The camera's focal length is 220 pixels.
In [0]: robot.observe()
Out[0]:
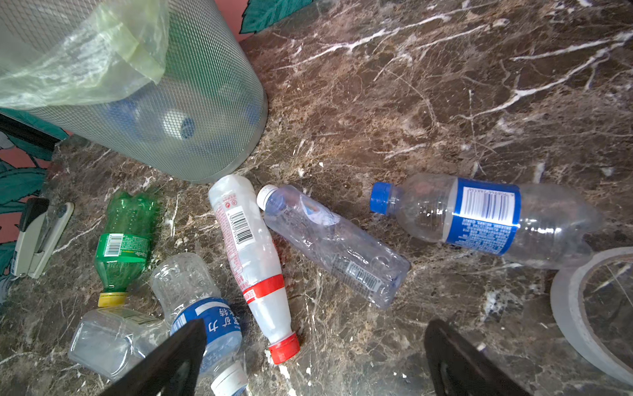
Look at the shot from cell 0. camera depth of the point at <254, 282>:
235 mm
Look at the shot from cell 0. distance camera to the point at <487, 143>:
241 mm
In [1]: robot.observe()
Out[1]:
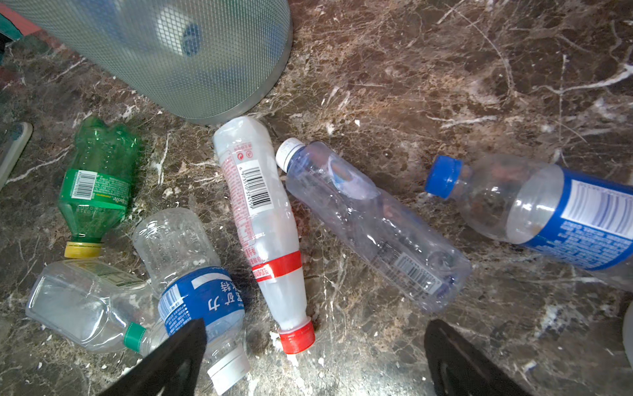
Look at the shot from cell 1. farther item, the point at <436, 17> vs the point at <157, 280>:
the point at <436, 17>
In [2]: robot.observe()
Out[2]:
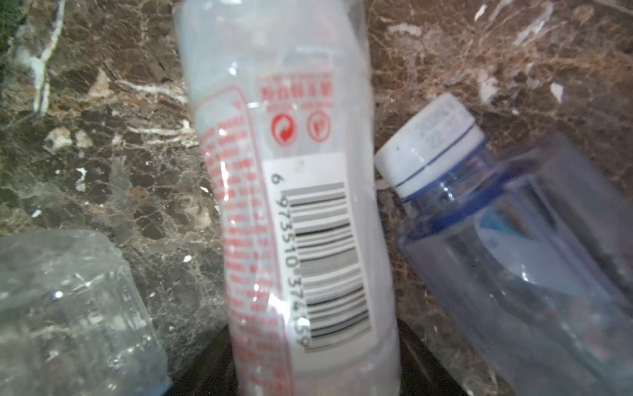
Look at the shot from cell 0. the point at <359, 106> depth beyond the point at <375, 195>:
92 mm
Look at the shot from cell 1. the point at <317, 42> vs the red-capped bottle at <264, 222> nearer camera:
the red-capped bottle at <264, 222>
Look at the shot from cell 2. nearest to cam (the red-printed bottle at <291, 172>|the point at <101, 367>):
the red-printed bottle at <291, 172>
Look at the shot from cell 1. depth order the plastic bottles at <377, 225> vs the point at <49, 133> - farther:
the point at <49, 133>
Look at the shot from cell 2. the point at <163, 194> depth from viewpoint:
116 mm
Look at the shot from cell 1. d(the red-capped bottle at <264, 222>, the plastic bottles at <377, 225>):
93 mm
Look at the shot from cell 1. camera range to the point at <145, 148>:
320 mm
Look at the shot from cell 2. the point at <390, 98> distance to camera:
108 mm
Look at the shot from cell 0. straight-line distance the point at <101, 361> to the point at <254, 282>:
215 mm
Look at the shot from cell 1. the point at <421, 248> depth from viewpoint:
157 mm
